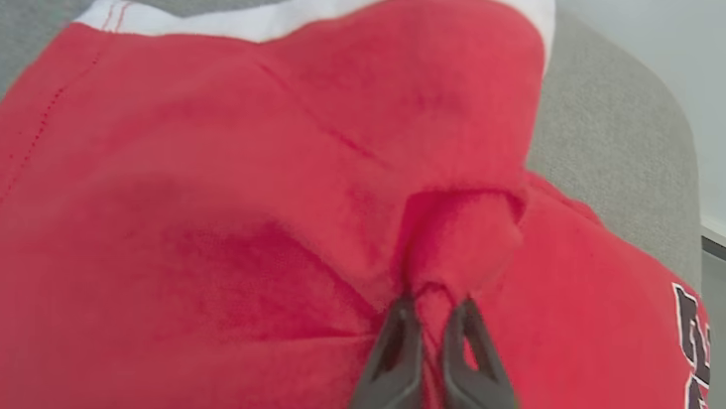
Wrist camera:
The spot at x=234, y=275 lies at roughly 14 centimeters from the camera.
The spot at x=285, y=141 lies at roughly 15 centimeters from the camera.
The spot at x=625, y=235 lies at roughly 29 centimeters from the camera.
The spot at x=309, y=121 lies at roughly 15 centimeters from the camera.
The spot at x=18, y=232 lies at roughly 15 centimeters from the camera.
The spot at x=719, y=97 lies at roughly 52 centimeters from the camera.
